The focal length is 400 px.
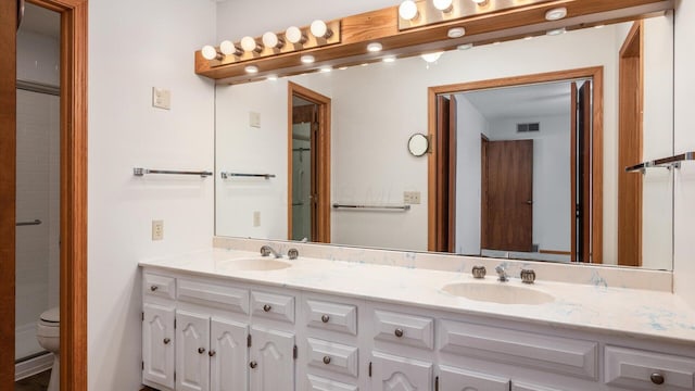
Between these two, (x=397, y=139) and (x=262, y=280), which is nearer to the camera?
(x=262, y=280)

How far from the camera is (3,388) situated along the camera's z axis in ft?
1.47

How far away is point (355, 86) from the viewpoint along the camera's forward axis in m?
2.21

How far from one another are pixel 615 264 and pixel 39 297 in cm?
377

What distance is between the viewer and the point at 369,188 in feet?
7.18

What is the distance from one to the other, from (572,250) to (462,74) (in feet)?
3.14

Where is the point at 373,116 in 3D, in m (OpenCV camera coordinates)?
(0.14, -0.43, 2.18)

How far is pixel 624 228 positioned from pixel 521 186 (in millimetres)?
431

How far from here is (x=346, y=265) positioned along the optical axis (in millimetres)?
2072

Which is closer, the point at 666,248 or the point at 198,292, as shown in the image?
the point at 666,248

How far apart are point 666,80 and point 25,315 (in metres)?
4.09

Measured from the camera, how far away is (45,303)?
3059mm

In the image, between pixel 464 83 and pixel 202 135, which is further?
pixel 202 135

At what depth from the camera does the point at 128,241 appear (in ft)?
6.89

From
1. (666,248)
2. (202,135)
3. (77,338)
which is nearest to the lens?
(666,248)

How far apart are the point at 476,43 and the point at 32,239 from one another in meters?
3.35

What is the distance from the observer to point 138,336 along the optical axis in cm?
216

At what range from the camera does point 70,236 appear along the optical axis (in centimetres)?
189

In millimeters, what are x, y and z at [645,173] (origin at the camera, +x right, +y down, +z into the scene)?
(1177, -88, 1568)

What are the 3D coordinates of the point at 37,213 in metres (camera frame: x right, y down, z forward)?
(-2.35, 0.14, 3.01)

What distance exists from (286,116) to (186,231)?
94 centimetres

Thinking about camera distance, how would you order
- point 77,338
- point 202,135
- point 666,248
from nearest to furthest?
point 666,248, point 77,338, point 202,135

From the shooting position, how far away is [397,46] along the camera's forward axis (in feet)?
6.50
